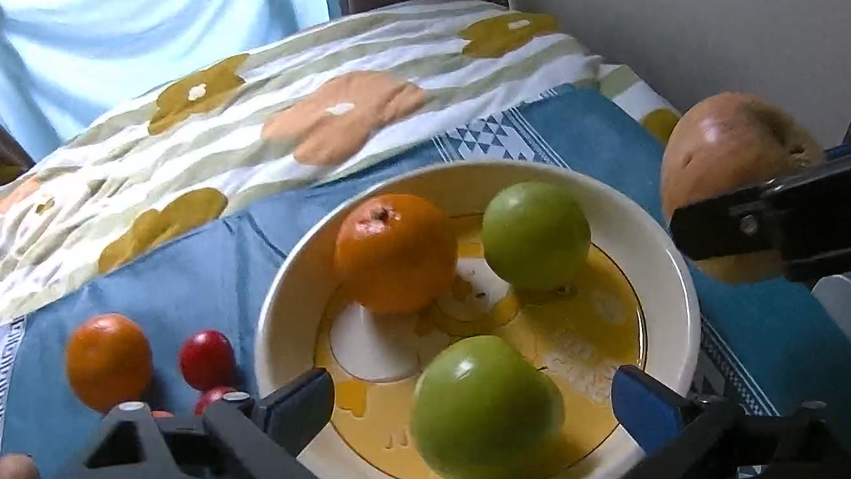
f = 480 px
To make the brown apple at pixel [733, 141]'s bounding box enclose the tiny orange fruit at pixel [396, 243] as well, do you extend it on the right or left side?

left

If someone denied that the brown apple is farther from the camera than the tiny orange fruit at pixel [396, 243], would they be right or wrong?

right

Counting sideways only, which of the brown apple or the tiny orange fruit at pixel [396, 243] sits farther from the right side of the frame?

the tiny orange fruit

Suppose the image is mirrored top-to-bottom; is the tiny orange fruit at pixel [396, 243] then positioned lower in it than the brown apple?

no

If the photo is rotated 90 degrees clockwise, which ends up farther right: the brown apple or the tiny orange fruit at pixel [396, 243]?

the brown apple

